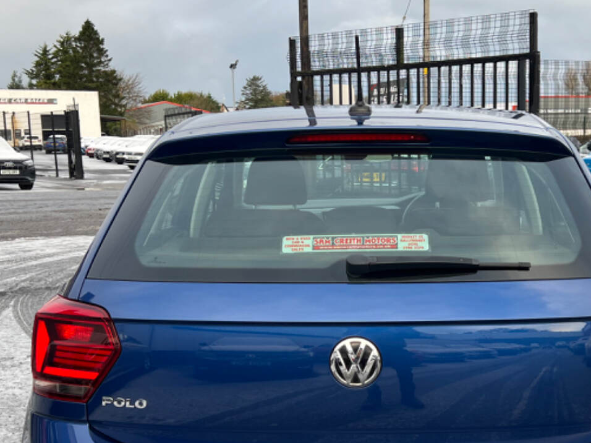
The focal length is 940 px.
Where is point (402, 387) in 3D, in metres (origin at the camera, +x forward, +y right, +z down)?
(2.04, 0.24, 0.37)

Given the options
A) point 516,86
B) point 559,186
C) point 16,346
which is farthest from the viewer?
point 516,86

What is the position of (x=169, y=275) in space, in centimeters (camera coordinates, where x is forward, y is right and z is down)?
(223, -29, 13)

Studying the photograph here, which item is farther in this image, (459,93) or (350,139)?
(459,93)

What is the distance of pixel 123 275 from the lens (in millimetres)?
2266

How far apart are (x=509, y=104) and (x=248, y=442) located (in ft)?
35.8

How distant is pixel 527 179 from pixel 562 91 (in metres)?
14.7

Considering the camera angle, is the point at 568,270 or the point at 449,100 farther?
the point at 449,100

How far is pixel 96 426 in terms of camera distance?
2176mm

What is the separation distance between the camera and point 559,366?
6.73 ft

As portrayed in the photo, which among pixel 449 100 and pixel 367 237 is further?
pixel 449 100

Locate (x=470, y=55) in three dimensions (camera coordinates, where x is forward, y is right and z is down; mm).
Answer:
(12980, 2418, -2292)

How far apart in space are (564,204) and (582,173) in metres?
0.15

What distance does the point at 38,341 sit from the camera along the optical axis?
229 centimetres

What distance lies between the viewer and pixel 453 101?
1340 cm

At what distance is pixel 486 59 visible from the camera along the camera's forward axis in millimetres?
12341

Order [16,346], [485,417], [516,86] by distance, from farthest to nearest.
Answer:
[516,86] > [16,346] > [485,417]

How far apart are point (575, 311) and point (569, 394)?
0.19 m

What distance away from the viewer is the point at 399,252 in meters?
2.20

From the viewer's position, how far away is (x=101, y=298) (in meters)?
2.22

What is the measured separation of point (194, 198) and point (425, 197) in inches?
24.1

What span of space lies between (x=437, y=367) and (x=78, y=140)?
30612 millimetres

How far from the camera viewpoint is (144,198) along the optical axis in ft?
8.12
